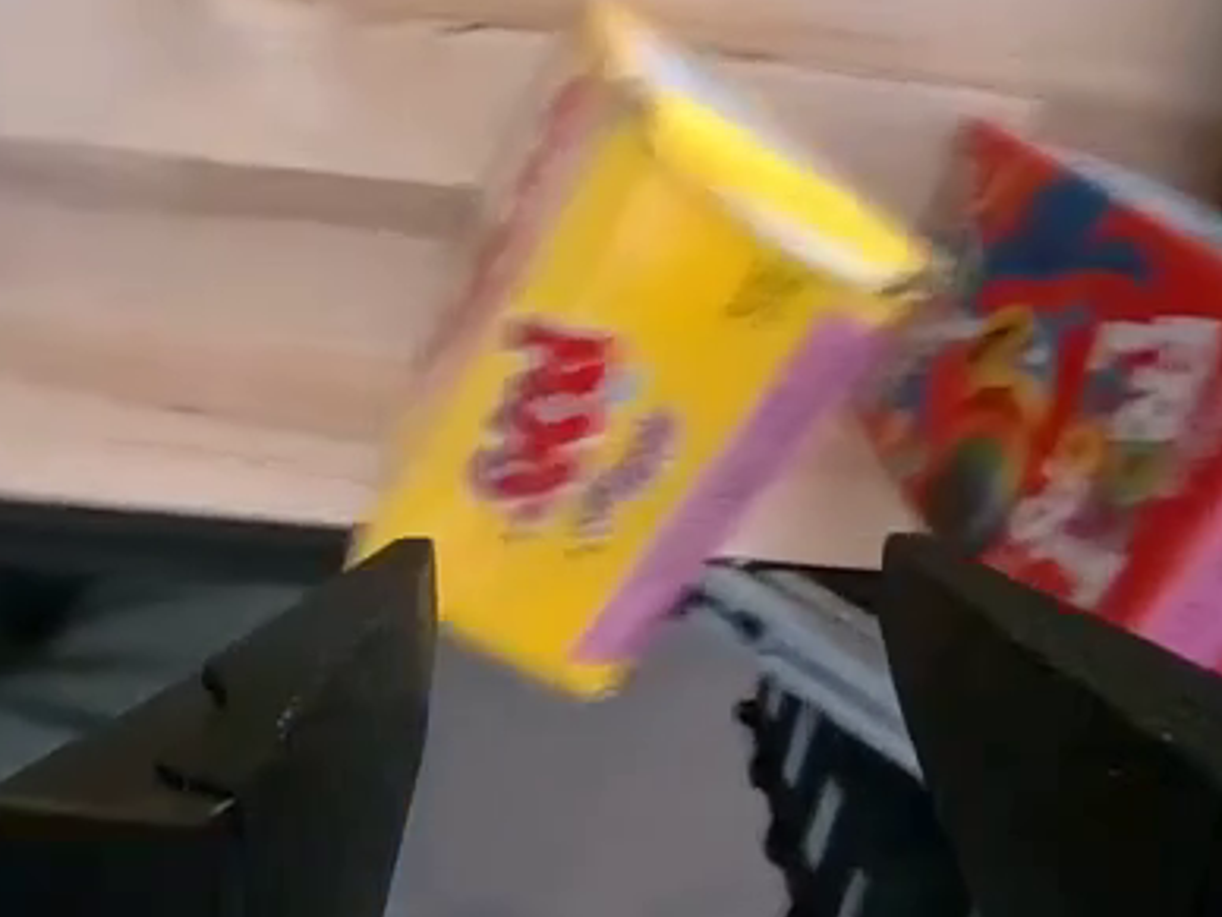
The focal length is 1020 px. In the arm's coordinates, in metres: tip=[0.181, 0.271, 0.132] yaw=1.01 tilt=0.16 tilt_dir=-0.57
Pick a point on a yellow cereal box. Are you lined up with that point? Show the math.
Yellow cereal box: pixel (691, 288)
Going straight down, the gripper lands at: (666, 489)
Offset right in the picture: about 0.002 m
Offset up in the picture: about 0.026 m
Picture right, in the arm's axes = (cos(yaw), sin(yaw)) = (cos(1.01), sin(1.01)) = (0.532, 0.847)
Picture up, in the arm's axes = (-sin(yaw), cos(yaw)) = (-0.847, 0.532)
Move = offset right * picture right + offset up * picture up = 0.002 * (0.532, 0.847) + 0.026 * (-0.847, 0.532) = (-0.021, 0.016) m
New position = tip + move = (0.181, 0.271) + (-0.021, 0.016) = (0.160, 0.287) m
Length of the move = sqrt((-0.021)^2 + 0.016^2) = 0.026 m
Lined up (within 0.02 m)? 0.026 >= 0.02, so no
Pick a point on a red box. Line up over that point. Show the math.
Red box: pixel (1217, 445)
Going straight down, the gripper lands at: (666, 489)
Offset right in the picture: about 0.075 m
Offset up in the picture: about -0.003 m
Picture right, in the arm's axes = (cos(yaw), sin(yaw)) = (cos(1.01), sin(1.01)) = (0.532, 0.847)
Picture up, in the arm's axes = (-sin(yaw), cos(yaw)) = (-0.847, 0.532)
Move = offset right * picture right + offset up * picture up = 0.075 * (0.532, 0.847) + (-0.003) * (-0.847, 0.532) = (0.042, 0.062) m
New position = tip + move = (0.181, 0.271) + (0.042, 0.062) = (0.223, 0.333) m
Length of the move = sqrt(0.042^2 + 0.062^2) = 0.075 m
Lined up before the move (within 0.02 m)? 0.075 >= 0.02, so no
